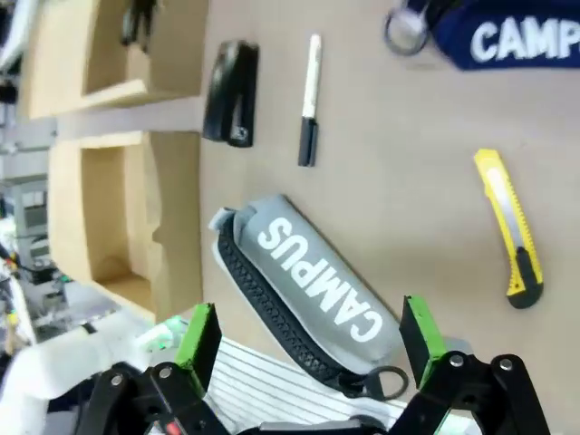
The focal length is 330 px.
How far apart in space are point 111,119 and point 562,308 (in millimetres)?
692

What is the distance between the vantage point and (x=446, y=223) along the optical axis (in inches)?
10.84

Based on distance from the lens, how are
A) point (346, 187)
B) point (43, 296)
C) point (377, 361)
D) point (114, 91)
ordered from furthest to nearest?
1. point (43, 296)
2. point (114, 91)
3. point (346, 187)
4. point (377, 361)

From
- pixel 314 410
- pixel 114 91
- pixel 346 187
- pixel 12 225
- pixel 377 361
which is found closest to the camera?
pixel 377 361

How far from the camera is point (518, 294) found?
0.792 feet

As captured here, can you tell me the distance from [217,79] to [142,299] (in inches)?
12.42

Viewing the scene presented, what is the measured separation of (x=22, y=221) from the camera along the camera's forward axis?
1.495 meters

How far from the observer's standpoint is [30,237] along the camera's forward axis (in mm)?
1553

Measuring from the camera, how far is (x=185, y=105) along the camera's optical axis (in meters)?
0.410

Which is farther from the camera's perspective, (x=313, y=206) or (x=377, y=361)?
(x=313, y=206)

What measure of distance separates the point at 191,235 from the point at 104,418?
1.180ft

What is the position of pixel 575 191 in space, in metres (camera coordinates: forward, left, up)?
(0.208, -0.246, 0.029)

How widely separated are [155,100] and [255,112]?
0.519 feet

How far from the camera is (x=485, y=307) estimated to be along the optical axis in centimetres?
26.7

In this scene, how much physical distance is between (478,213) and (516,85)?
12.0 centimetres

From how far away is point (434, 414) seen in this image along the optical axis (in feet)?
0.233

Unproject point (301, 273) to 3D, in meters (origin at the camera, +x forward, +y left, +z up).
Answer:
(0.318, -0.011, -0.047)

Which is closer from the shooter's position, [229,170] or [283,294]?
[283,294]

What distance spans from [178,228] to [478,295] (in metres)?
0.345

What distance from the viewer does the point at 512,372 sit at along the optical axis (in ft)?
0.258

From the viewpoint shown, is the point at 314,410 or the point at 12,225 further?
the point at 12,225

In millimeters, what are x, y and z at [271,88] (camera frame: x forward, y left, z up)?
(340, 20, 149)

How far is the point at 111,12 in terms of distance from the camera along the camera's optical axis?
40.7 centimetres
